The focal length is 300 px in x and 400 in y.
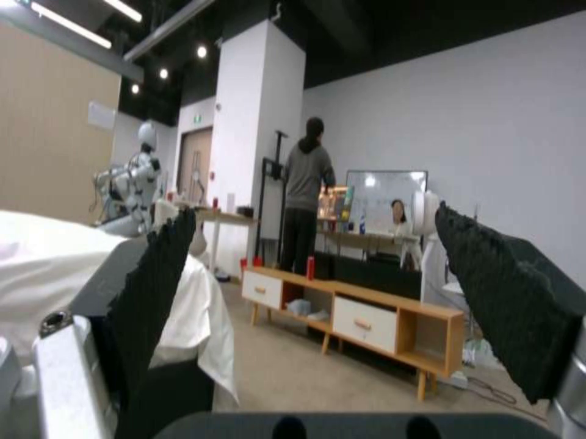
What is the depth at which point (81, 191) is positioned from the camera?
3082mm

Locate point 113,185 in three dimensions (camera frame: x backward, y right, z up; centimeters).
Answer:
(-242.0, -148.8, 18.5)

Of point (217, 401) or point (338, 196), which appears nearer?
point (217, 401)

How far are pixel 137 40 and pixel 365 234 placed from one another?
609.5 centimetres

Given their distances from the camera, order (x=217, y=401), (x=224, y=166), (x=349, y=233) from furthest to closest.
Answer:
(x=224, y=166) > (x=349, y=233) > (x=217, y=401)

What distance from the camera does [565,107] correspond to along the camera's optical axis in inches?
131.07

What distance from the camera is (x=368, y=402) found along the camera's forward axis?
150.6cm

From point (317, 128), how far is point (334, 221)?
2.977 feet

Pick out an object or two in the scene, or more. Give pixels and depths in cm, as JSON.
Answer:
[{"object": "low wooden cabinet", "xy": [361, 319], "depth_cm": 185.0}]

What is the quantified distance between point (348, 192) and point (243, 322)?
1644mm

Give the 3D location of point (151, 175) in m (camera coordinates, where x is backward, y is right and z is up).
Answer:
(-2.577, -1.250, 0.266)

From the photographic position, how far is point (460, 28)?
4157 mm

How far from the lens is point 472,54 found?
4023 millimetres

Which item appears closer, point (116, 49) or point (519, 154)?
point (519, 154)

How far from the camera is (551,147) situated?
3364mm

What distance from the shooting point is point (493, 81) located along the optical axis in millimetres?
3824

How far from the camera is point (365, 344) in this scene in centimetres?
180.5

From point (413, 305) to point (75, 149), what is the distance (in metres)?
3.431
